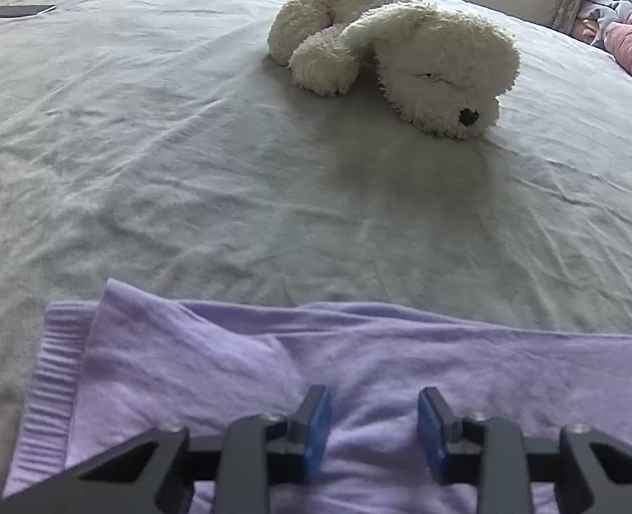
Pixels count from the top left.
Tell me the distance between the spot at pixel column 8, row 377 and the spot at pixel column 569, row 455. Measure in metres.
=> 0.200
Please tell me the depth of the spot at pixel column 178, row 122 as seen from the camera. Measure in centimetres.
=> 32.8
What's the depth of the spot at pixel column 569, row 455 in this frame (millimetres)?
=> 73
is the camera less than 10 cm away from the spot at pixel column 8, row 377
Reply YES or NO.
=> NO.
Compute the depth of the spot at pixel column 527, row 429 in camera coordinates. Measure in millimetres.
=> 166
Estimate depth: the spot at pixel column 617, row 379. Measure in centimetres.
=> 18.9
